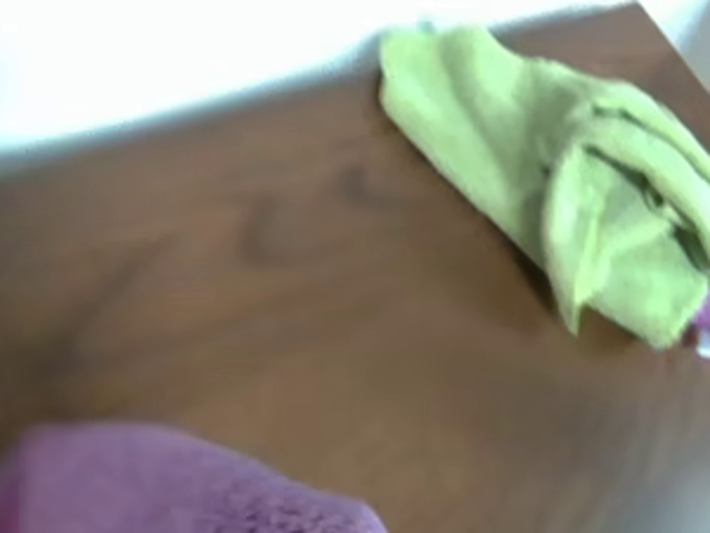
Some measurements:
1. Quick question, how long is the yellow-green cloth?
approximately 26.9 cm
2. Depth reading at the yellow-green cloth?
approximately 49.6 cm
3. Can I get the width of the yellow-green cloth?
approximately 14.2 cm
